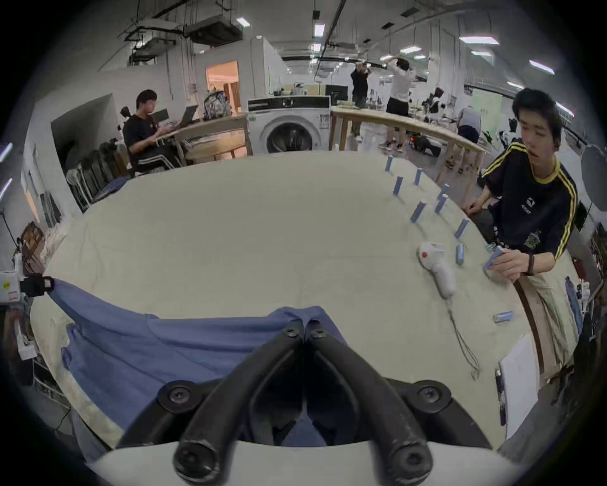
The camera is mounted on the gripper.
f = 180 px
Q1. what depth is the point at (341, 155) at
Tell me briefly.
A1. About 77.7 cm.

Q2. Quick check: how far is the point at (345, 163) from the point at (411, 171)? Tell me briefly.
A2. 32.2 cm

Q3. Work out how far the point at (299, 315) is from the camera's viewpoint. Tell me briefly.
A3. About 25.9 cm from the camera.

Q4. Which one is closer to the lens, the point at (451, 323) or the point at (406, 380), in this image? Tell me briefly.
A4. It looks like the point at (406, 380) is nearer.

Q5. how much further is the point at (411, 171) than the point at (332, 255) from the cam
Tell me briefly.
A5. 33.4 cm farther.

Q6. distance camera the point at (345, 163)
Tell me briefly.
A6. Roughly 70.1 cm from the viewpoint.

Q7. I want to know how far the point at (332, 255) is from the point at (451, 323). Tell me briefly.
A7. The distance is about 27.6 cm.

